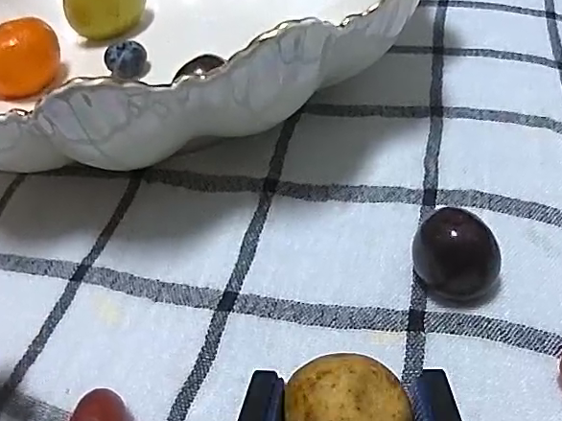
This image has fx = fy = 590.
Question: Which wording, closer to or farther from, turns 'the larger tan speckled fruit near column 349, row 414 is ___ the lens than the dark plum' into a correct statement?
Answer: Closer to.

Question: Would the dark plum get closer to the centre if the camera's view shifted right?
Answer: Yes.

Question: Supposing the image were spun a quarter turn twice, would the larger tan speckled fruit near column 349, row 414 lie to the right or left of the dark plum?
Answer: Right.

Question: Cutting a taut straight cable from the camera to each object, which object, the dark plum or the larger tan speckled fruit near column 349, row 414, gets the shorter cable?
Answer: The larger tan speckled fruit.

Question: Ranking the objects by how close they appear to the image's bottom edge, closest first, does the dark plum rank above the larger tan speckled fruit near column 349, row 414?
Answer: No.

